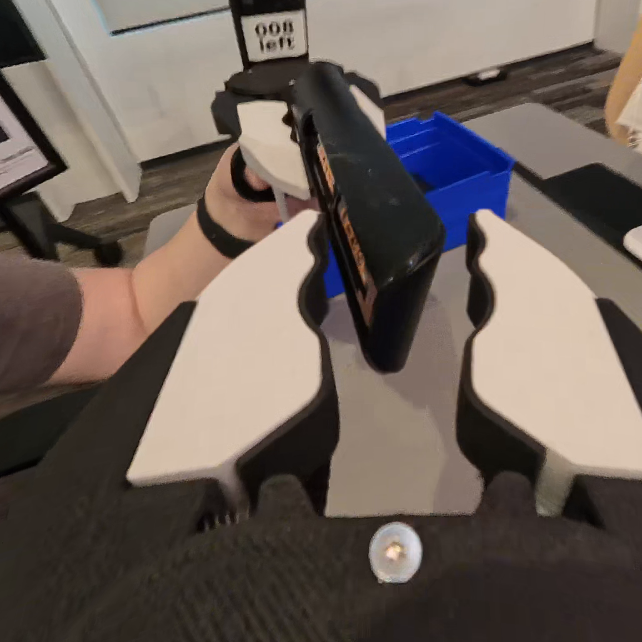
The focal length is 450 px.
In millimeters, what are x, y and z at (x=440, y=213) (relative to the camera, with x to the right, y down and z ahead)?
(139, -126, 493)

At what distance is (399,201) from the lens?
0.361 feet

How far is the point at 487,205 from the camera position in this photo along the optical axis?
0.507 meters

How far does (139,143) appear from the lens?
9.211 ft

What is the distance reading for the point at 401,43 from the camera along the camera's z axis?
8.580 ft

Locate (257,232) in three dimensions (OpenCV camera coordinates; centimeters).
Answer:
(-4.7, -7.1, 35.5)

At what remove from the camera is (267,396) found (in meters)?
0.079

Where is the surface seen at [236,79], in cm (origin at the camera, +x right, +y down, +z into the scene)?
(-5.1, -14.9, 26.5)

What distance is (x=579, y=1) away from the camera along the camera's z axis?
257.2cm

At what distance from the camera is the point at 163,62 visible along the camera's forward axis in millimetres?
2522

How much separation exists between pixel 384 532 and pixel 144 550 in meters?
0.029

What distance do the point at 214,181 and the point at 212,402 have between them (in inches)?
11.51

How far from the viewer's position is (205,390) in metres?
0.082

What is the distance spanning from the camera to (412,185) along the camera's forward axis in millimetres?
114
